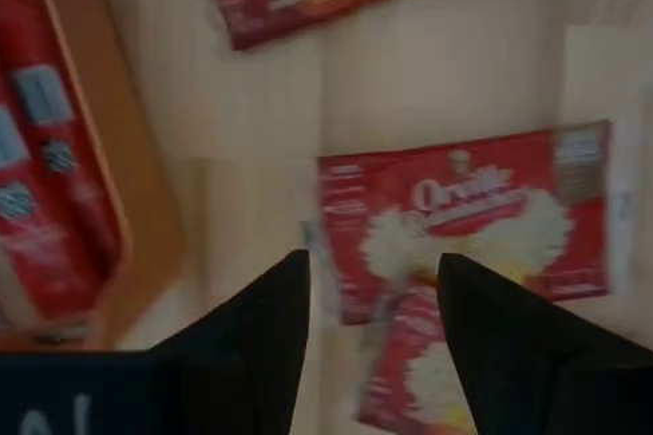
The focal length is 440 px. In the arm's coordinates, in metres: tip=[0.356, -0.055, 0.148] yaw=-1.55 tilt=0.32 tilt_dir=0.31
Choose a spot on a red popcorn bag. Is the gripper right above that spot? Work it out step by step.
Red popcorn bag: pixel (466, 226)
Spot straight below the gripper: (384, 221)
Offset right in the picture ≈ 0.048 m
Offset up in the picture ≈ -0.003 m
Picture right, in the arm's axes = (cos(yaw), sin(yaw)) = (cos(-1.55), sin(-1.55)) = (0.021, -1.000)
Picture up, in the arm's axes = (-sin(yaw), cos(yaw)) = (1.000, 0.021)
Move = offset right × picture right + offset up × picture up = 0.048 × (0.021, -1.000) + (-0.003) × (1.000, 0.021) = (-0.002, -0.048) m
New position = tip + move = (0.356, -0.055) + (-0.002, -0.048) = (0.354, -0.103) m
Length of the move = √((-0.002)² + (-0.048)²) = 0.048 m
Lined up (within 0.02 m)? 0.048 ≥ 0.02, so no
